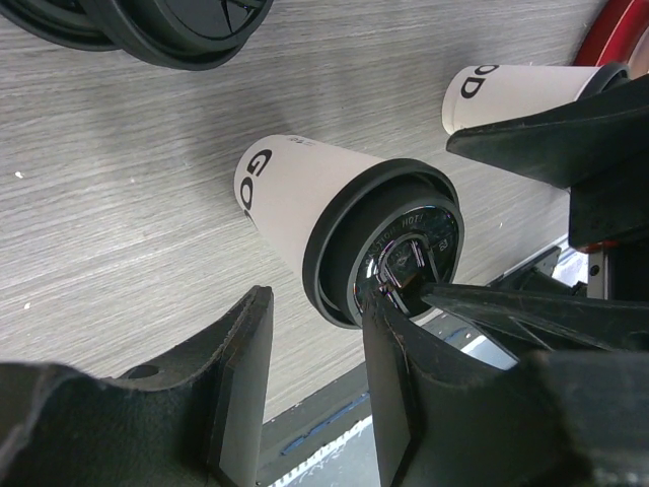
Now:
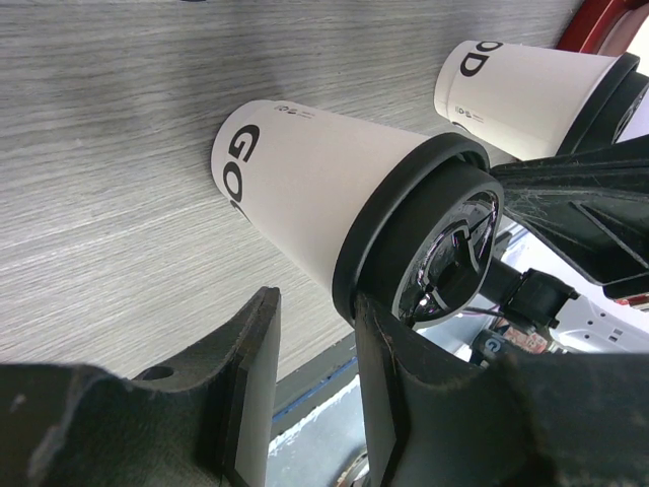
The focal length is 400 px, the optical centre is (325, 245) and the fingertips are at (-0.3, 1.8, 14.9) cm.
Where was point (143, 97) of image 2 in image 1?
[178, 142]
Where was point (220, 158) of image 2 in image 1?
[240, 176]
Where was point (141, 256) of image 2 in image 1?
[183, 268]
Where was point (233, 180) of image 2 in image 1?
[247, 191]
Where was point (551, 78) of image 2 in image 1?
[540, 92]
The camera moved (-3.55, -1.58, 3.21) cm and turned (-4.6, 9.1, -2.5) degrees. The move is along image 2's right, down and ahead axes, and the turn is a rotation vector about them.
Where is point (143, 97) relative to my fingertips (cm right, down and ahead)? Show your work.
In image 1: (178, 142)
Lens distortion: small
With the camera's turn undone = (178, 142) rotated by (4.6, -9.1, 2.5) degrees = (102, 89)
Parallax in x = 102 - 143 = -41 px
Pixels from centre = 102 - 325 = -223 px
Depth = (focal length × move right - pixels from centre × move ahead) / parallax = (400 × (-3.55) - (-223) × 3.21) / (-41) = (-1420 - (-715.83)) / (-41) = -704.17 / (-41) = 17.2 cm
Right of the camera = (x - centre x) × depth / focal length = (143 - 325) × 17.2 / 400 = -7.8 cm
Down from the camera = (y - centre y) × depth / focal length = (97 - 245) × 17.2 / 400 = -6.4 cm
Offset = (right, down, depth) - fingertips = (-7.8, -6.4, 17.2) - (-0.3, 1.8, 14.9) = (-7.5, -8.2, 2.3) cm
If I closed now, would that point be between the fingertips? no
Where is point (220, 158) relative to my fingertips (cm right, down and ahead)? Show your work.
In image 1: (240, 176)
Lens distortion: small
With the camera's turn undone = (240, 176) rotated by (4.6, -9.1, 2.5) degrees = (173, 133)
Parallax in x = 173 - 220 = -47 px
Pixels from centre = 173 - 325 = -152 px
Depth = (focal length × move right - pixels from centre × move ahead) / parallax = (400 × (-3.55) - (-152) × 3.21) / (-47) = (-1420 - (-487.92)) / (-47) = -932.08 / (-47) = 19.8 cm
Right of the camera = (x - centre x) × depth / focal length = (220 - 325) × 19.8 / 400 = -5.2 cm
Down from the camera = (y - centre y) × depth / focal length = (158 - 245) × 19.8 / 400 = -4.3 cm
Offset = (right, down, depth) - fingertips = (-5.2, -4.3, 19.8) - (-0.3, 1.8, 14.9) = (-4.9, -6.1, 4.9) cm
If I closed now, would that point be between the fingertips? no
